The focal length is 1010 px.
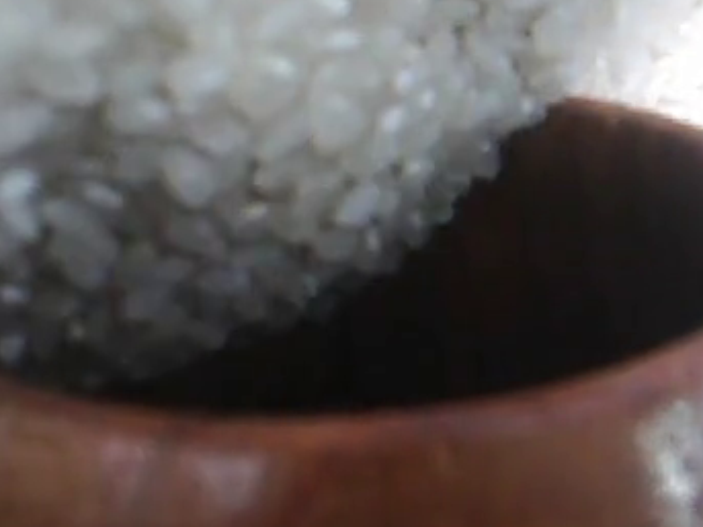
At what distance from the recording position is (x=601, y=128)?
0.321 feet

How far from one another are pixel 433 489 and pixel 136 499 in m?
0.02

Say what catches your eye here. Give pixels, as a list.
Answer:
- rice (150,83)

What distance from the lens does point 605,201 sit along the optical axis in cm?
10.0

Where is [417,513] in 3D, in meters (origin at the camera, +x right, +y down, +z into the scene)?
(0.004, 0.014, 0.058)

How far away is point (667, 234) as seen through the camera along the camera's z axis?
0.10 metres

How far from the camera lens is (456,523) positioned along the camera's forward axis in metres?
0.06

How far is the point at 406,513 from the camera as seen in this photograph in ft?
0.19

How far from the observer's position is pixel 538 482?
0.06m

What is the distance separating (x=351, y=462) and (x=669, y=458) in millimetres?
20

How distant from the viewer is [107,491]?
5.9 cm

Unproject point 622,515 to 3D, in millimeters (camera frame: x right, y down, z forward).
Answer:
(16, 15, 61)

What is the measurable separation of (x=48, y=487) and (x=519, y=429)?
28mm

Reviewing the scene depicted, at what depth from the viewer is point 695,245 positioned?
93 millimetres

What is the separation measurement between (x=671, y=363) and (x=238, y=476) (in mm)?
27
